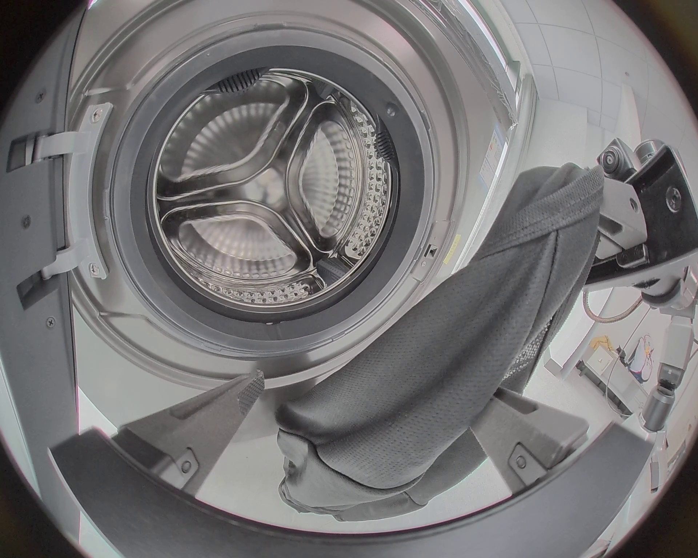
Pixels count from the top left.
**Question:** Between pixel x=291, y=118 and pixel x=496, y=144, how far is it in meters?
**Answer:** 0.419 m

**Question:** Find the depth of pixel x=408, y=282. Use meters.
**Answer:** 0.293 m

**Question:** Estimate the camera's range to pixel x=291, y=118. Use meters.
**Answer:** 0.333 m

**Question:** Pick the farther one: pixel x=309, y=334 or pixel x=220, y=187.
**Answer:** pixel x=220, y=187

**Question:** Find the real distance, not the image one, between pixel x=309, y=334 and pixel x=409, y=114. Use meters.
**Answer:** 0.281 m

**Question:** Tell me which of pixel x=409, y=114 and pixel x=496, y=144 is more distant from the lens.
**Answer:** pixel x=496, y=144

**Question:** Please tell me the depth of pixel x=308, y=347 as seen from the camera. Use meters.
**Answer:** 0.241 m

